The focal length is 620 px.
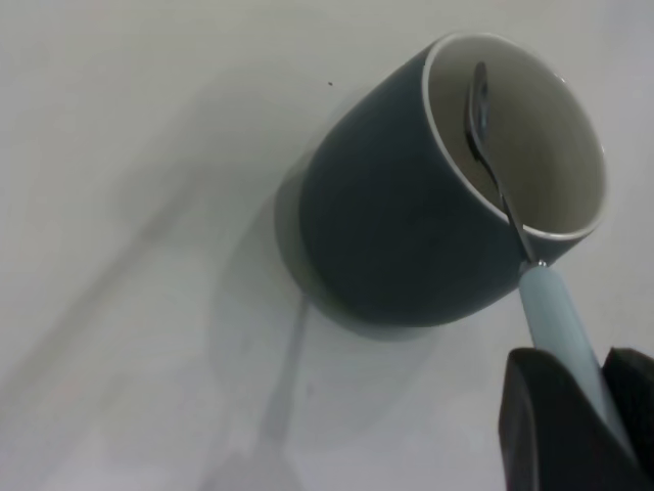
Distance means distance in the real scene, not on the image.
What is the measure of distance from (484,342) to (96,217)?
0.551 ft

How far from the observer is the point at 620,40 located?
1.499 feet

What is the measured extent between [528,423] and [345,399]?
137 mm

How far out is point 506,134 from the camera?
236mm

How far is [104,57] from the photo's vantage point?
245 mm

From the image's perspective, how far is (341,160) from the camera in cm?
21.3

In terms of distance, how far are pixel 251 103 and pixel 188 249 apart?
0.248ft

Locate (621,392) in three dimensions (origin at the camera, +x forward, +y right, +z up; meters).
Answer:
(0.106, 0.048, -0.023)

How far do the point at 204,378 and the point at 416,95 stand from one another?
11.6cm

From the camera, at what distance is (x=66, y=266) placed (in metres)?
0.21

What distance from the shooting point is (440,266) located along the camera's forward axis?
201 mm

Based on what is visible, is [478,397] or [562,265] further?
[562,265]

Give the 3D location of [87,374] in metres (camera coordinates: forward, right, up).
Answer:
(0.197, -0.077, -0.038)

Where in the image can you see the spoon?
(547, 307)

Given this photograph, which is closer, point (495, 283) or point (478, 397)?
point (495, 283)

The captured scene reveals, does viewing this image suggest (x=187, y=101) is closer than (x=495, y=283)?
No

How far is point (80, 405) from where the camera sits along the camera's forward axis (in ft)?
0.63

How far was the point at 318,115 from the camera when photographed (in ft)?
0.92
